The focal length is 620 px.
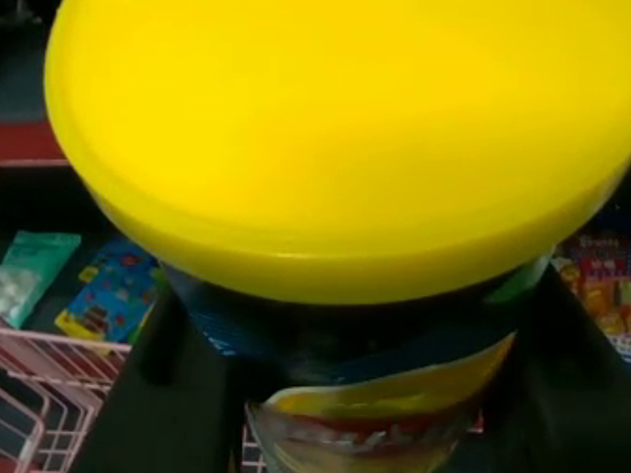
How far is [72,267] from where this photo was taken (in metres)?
0.944

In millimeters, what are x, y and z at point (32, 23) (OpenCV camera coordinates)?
(-328, -247, 694)

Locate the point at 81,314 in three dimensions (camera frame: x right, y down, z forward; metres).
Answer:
(-0.326, 0.109, 0.847)

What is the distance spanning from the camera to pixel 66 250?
96.2 cm

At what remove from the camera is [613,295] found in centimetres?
73.0

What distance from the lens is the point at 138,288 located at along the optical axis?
0.883m

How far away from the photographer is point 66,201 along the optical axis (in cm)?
104.6

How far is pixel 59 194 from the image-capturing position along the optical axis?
105.3 centimetres

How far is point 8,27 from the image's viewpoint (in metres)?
0.698

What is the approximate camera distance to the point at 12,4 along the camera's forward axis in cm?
68.9
